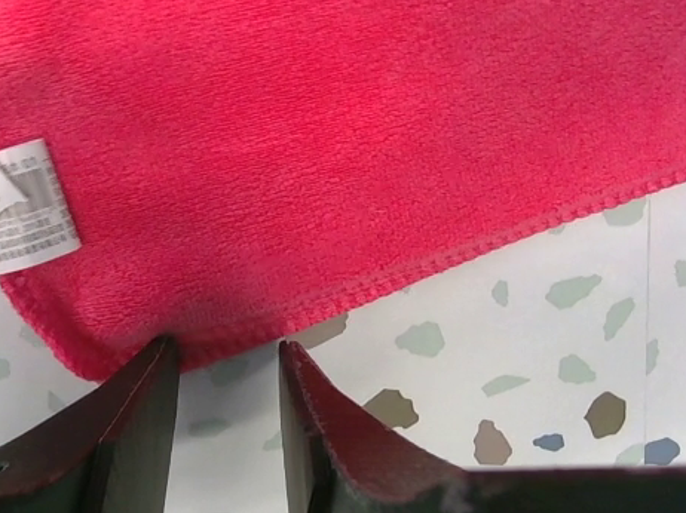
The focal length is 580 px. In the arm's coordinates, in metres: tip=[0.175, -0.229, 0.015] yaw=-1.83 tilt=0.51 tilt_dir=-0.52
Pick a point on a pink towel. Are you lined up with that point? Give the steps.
Pink towel: pixel (302, 103)
Spot straight below the gripper: (224, 348)
Error right in the picture ≈ 0.018 m
Error up in the picture ≈ 0.062 m
Picture right, in the arm's axes = (cos(yaw), sin(yaw)) = (cos(-1.83), sin(-1.83)) = (-0.256, -0.967)
Picture up, in the arm's axes = (-sin(yaw), cos(yaw)) = (0.967, -0.256)
Move = error right × picture right + error up × picture up = 0.018 × (-0.256, -0.967) + 0.062 × (0.967, -0.256) = (0.055, -0.033) m
Goal = tip + move = (0.175, -0.229) + (0.055, -0.033) = (0.230, -0.262) m
Length of the move = √(0.055² + (-0.033)²) = 0.064 m
Lined up (within 0.02 m)? 0.064 ≥ 0.02, so no
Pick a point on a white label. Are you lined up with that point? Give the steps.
White label: pixel (21, 226)
Spot straight below the gripper: (224, 348)
Error right in the picture ≈ -0.045 m
Error up in the picture ≈ 0.036 m
Picture right, in the arm's axes = (cos(yaw), sin(yaw)) = (cos(-1.83), sin(-1.83)) = (-0.256, -0.967)
Picture up, in the arm's axes = (-sin(yaw), cos(yaw)) = (0.967, -0.256)
Move = error right × picture right + error up × picture up = -0.045 × (-0.256, -0.967) + 0.036 × (0.967, -0.256) = (0.046, 0.034) m
Goal = tip + move = (0.175, -0.229) + (0.046, 0.034) = (0.221, -0.195) m
Length of the move = √(0.046² + 0.034²) = 0.057 m
Lined up (within 0.02 m)? 0.057 ≥ 0.02, so no
